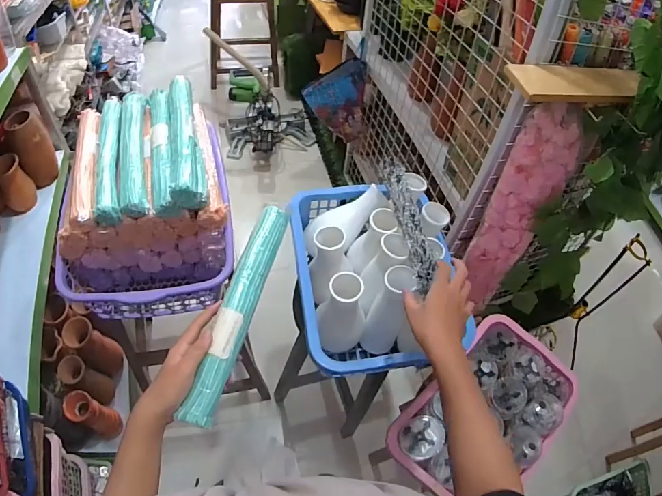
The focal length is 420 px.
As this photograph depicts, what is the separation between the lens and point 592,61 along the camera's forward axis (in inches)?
26.95

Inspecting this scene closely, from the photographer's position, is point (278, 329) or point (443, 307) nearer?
point (443, 307)

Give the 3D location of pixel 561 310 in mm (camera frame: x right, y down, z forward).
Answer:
(849, 255, 1361)

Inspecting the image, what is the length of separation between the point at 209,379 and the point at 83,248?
1.177ft

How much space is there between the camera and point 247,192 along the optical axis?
6.318ft

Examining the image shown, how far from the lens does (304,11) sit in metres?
2.513

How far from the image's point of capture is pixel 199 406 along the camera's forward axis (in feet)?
1.436

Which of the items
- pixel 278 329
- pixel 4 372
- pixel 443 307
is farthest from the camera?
pixel 278 329

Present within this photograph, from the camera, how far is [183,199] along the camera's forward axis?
60.7cm

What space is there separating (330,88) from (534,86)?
40.72 inches

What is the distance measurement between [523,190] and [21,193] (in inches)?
49.26

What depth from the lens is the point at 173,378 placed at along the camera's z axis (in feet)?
1.408

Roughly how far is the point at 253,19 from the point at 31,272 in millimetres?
3969

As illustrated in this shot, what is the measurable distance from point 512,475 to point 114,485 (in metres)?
0.442

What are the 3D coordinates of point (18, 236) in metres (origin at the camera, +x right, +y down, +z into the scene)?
(-0.848, -0.002, 0.916)

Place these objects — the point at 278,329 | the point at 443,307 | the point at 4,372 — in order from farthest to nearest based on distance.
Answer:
the point at 278,329 → the point at 4,372 → the point at 443,307

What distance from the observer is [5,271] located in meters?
0.856

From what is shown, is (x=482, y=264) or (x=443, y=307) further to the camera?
(x=482, y=264)

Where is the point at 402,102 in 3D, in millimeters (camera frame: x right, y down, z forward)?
(242, -464, 1295)

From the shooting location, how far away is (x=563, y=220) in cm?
81.3

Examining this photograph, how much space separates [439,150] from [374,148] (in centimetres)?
51.2

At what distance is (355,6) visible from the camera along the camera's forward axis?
5.389ft
